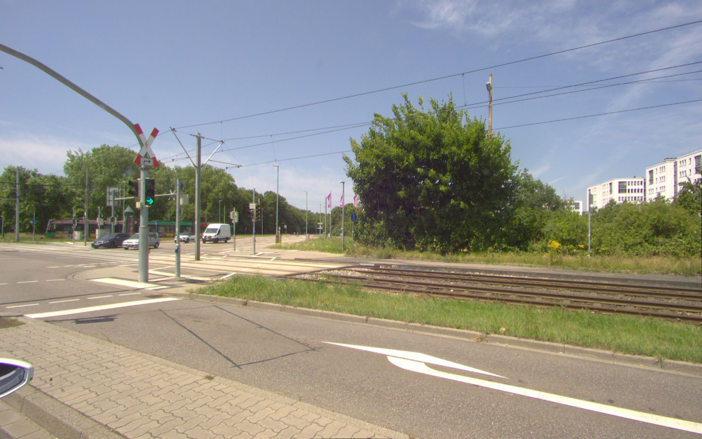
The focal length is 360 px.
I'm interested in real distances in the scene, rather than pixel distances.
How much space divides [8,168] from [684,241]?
94.8m

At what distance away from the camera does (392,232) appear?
2557 centimetres

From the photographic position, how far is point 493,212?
21.5 m

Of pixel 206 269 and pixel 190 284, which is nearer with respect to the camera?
pixel 190 284

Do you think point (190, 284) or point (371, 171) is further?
point (371, 171)

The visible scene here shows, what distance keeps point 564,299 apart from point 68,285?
45.1 feet

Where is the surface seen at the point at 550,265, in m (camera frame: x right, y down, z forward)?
(10.51, 1.97, 18.99)

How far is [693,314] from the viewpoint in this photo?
8.19 meters

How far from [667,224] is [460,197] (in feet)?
33.2

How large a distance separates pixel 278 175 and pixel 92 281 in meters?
29.2

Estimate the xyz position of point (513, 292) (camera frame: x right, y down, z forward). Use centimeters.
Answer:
(471, 185, 1045)

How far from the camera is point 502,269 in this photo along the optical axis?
1708cm

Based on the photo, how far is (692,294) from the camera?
10.8 meters

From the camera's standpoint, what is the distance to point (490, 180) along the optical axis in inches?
837

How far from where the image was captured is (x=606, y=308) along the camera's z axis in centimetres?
890

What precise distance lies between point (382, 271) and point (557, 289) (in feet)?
24.2

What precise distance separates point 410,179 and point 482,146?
25.0 ft

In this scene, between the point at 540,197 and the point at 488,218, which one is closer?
the point at 488,218

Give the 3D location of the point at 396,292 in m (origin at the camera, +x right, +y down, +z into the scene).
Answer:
(1.38, 1.94, 10.91)

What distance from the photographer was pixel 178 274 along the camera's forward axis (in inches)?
511

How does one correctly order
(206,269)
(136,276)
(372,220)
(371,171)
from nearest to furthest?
(136,276) < (206,269) < (371,171) < (372,220)

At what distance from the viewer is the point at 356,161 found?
2693 cm

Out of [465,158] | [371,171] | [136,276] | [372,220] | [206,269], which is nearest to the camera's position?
[136,276]
